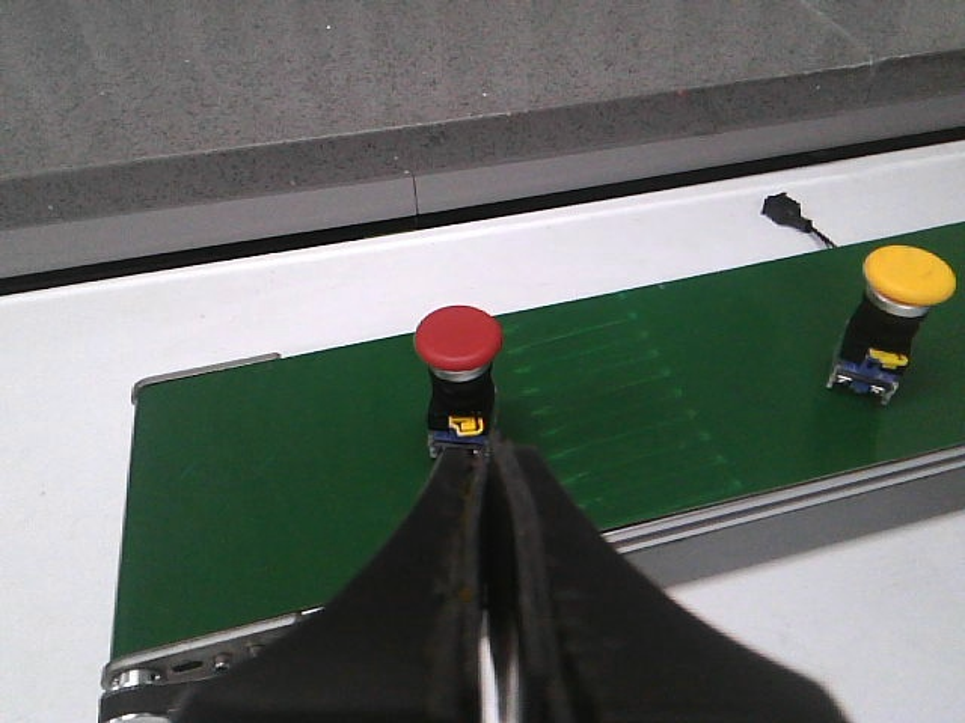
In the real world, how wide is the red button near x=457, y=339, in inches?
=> 1.5in
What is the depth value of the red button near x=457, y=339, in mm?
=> 315mm
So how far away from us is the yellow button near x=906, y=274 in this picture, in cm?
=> 33.7cm
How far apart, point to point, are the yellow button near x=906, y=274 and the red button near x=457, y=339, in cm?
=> 20.6cm
